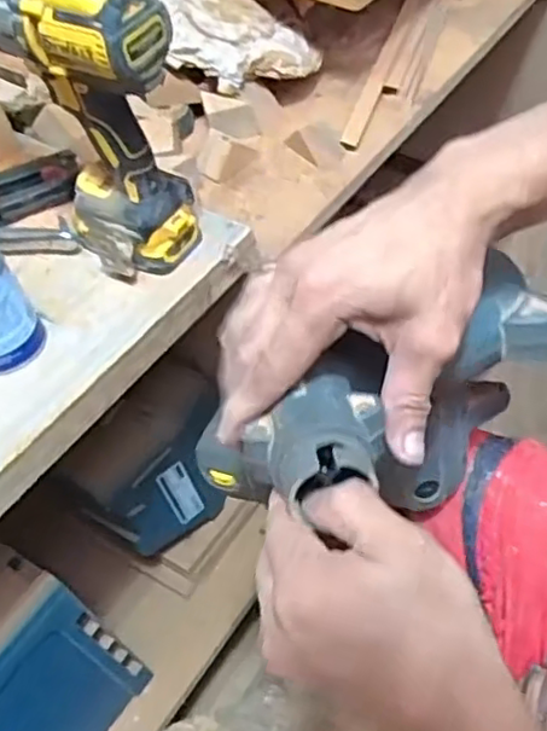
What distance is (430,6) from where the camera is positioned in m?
1.09

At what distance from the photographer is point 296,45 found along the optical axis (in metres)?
0.95

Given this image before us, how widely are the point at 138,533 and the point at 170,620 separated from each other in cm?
17.1

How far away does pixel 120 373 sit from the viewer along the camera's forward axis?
629 mm

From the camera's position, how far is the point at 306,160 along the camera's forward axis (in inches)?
35.64

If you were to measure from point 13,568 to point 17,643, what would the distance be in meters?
0.07

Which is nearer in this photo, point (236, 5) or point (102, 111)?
point (102, 111)

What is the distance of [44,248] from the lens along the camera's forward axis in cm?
71.4

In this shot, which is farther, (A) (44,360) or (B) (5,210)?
(B) (5,210)

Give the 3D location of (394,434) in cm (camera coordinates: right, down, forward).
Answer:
(5.7, 3.2, 33.9)

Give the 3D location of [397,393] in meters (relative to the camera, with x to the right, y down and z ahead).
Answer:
(0.058, 0.013, 0.338)

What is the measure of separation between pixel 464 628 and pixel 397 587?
29mm

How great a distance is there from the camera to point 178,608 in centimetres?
108.1

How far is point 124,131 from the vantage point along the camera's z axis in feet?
1.98

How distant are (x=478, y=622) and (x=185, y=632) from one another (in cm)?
85.9

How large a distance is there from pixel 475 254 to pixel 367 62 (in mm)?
822

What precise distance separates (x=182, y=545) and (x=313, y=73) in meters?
0.65

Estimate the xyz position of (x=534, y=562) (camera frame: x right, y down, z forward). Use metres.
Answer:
(0.171, 0.129, 0.462)

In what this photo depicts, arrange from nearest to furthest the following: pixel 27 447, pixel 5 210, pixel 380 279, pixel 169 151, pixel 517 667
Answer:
pixel 380 279 < pixel 517 667 < pixel 27 447 < pixel 5 210 < pixel 169 151

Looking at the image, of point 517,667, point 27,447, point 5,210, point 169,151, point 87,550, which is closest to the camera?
point 517,667

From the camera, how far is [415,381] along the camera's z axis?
13.17 inches

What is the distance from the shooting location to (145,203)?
633 mm
